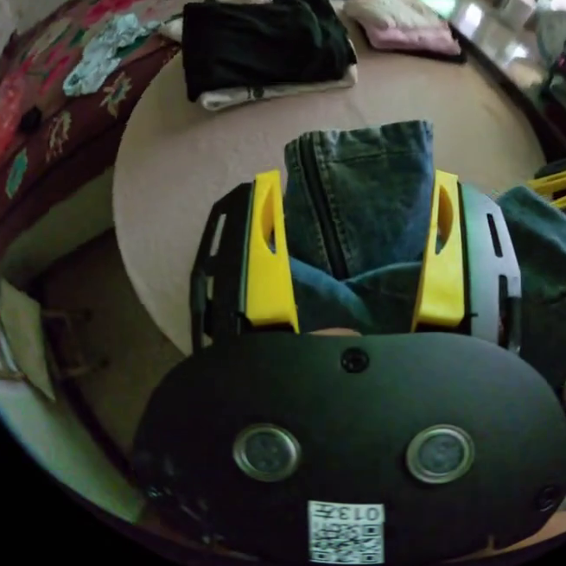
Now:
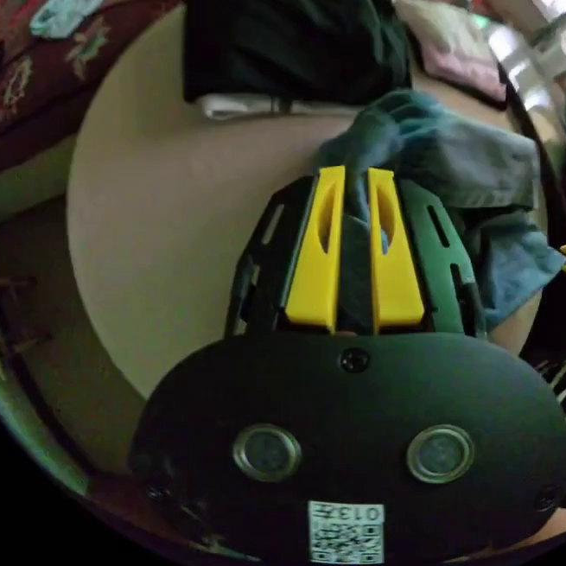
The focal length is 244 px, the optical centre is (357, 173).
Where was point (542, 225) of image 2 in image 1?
[532, 153]
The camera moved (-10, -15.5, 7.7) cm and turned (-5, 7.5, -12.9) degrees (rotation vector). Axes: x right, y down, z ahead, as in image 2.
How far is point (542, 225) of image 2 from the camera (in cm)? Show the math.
Same point in image 1: (532, 153)
Lens distortion: too large to triangulate
Depth by eye: about 56.2 cm
